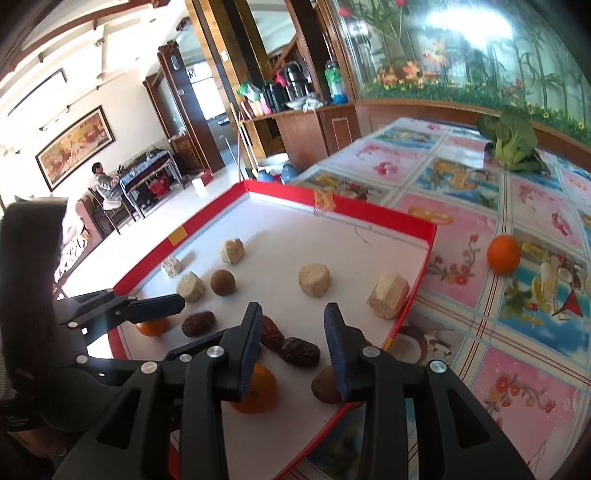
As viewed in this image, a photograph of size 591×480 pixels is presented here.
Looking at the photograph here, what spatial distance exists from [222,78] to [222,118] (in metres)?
2.607

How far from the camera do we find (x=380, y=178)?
0.295m

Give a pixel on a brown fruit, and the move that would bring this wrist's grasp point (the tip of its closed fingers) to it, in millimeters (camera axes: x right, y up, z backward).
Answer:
(325, 386), offset (16, -37, 24)

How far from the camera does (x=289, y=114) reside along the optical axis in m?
1.350

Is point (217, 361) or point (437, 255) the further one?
point (437, 255)

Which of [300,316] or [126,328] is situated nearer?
[300,316]

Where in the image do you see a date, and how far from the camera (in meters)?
(300, 352), 0.128 meters

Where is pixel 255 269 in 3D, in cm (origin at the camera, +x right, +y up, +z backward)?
(-3.5, -1.8, -21.0)

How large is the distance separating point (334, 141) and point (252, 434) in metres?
1.508

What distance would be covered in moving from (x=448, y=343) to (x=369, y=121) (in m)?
1.402

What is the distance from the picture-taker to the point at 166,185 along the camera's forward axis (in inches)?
132.47

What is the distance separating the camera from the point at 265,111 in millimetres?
1497

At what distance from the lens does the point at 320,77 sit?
45.69 inches

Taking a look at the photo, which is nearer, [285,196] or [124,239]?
[285,196]

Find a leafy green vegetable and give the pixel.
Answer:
(512,146)

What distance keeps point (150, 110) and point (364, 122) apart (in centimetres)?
441.1

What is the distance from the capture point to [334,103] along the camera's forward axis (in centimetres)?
120.0

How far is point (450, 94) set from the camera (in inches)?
29.46

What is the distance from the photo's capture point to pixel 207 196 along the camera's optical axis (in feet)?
8.461

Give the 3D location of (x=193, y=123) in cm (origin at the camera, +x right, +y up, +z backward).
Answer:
(-150.7, 190.7, -281.8)
